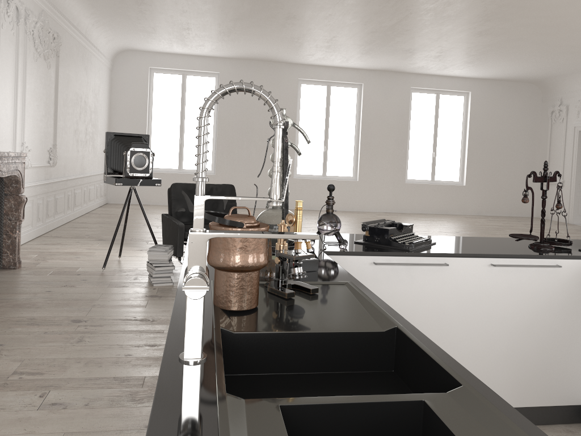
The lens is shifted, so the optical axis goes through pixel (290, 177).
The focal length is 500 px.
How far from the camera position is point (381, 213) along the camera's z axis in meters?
13.3

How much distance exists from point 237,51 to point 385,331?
11.3m

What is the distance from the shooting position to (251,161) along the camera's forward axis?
13.1 meters

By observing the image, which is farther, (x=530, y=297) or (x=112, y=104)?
(x=112, y=104)

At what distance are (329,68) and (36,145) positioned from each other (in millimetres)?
8085

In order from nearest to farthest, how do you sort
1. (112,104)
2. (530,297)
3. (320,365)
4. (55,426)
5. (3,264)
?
1. (320,365)
2. (55,426)
3. (530,297)
4. (3,264)
5. (112,104)

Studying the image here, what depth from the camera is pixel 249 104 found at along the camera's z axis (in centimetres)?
1299

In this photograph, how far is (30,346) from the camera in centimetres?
329

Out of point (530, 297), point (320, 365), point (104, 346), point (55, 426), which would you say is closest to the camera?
point (320, 365)

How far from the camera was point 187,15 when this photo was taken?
9076 mm

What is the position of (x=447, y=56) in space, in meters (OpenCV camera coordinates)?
(3.57, -2.75, 11.37)

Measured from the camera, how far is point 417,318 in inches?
96.3

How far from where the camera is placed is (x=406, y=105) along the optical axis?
1370 cm

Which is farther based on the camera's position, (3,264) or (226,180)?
(226,180)

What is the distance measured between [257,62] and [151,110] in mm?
2959

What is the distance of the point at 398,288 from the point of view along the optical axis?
7.95ft

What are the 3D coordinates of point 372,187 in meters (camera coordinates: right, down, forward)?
(2.23, 0.25, 13.64)

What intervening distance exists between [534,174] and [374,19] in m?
6.62

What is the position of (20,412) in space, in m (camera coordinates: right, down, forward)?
(-1.33, 1.15, 2.47)

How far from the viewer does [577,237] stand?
10.3 metres

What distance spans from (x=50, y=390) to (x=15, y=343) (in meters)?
0.83

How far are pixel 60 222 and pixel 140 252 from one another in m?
2.68

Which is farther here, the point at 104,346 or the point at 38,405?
the point at 104,346
